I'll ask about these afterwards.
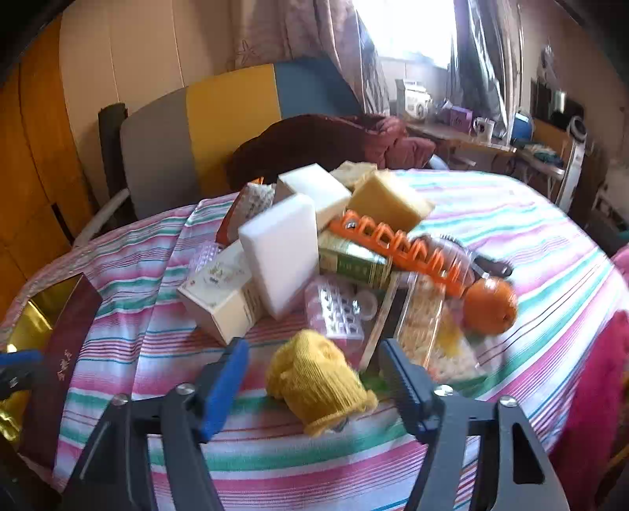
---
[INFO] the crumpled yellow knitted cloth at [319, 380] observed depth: 112 millimetres
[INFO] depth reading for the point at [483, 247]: 270 millimetres
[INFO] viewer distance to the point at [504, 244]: 272 millimetres
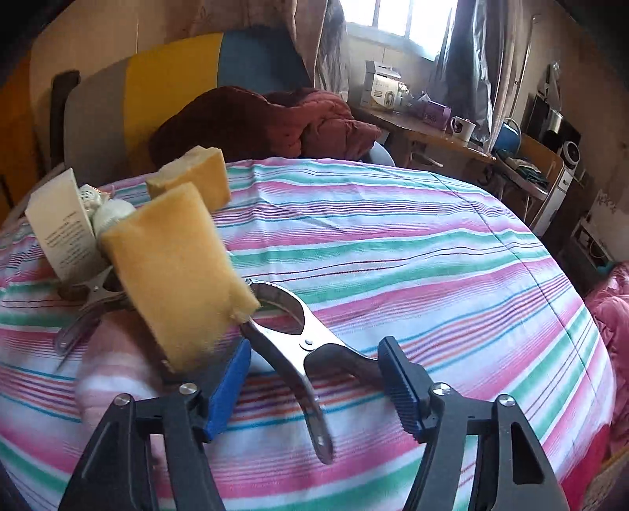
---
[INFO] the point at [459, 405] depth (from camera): 61 millimetres
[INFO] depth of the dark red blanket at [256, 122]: 351 millimetres
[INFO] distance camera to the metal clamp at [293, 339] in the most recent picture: 117 millimetres
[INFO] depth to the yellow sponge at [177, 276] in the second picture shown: 100 millimetres
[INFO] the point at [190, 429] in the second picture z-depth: 54 millimetres
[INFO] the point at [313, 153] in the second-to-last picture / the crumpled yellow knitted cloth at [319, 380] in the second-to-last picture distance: 611 millimetres
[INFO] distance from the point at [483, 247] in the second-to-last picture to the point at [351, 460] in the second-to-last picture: 300 millimetres
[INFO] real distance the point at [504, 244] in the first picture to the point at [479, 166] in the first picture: 943 millimetres
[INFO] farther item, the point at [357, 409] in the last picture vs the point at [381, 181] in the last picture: the point at [381, 181] in the last picture
